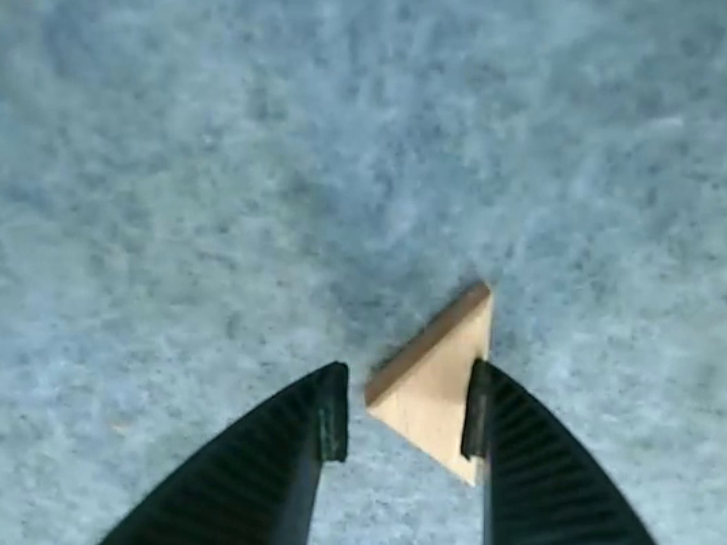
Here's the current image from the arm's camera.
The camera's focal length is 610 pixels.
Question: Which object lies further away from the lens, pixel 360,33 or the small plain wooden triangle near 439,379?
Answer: the small plain wooden triangle near 439,379

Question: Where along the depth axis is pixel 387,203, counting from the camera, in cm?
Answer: 11.5 cm

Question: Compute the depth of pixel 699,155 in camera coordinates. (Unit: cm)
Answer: 10.9 cm

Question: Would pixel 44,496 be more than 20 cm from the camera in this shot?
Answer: no

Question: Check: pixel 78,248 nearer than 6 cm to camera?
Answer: no

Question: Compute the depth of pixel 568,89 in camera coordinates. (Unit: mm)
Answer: 105 mm

